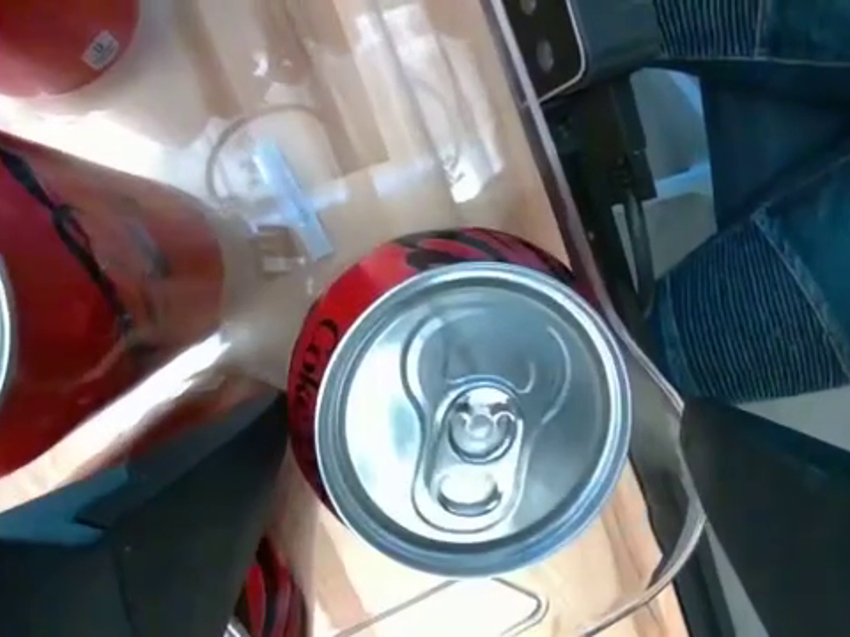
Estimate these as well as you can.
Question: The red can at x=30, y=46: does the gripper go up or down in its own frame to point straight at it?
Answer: Up.

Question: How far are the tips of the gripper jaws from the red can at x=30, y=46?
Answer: 157 mm.

